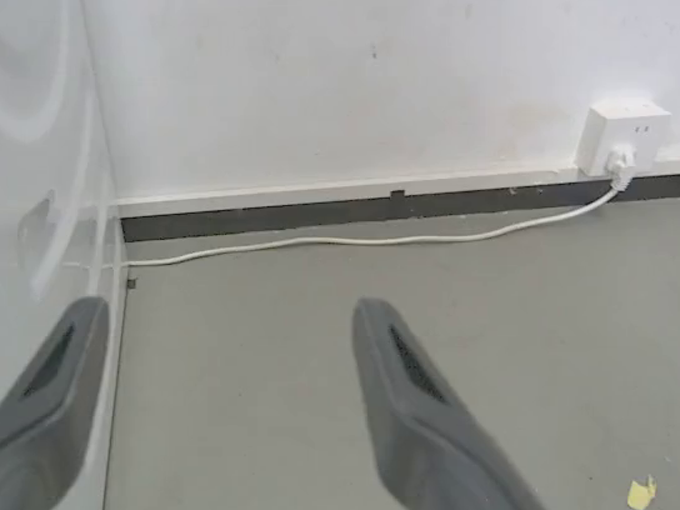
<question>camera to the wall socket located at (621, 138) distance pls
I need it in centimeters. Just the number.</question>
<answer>91</answer>
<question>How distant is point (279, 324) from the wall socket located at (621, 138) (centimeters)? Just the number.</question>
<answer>53</answer>
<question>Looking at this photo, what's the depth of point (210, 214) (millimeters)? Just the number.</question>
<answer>853</answer>
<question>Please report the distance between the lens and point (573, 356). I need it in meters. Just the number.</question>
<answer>0.75</answer>
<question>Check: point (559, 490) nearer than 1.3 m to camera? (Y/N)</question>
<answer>Y.</answer>
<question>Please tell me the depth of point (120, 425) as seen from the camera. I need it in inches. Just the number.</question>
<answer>24</answer>
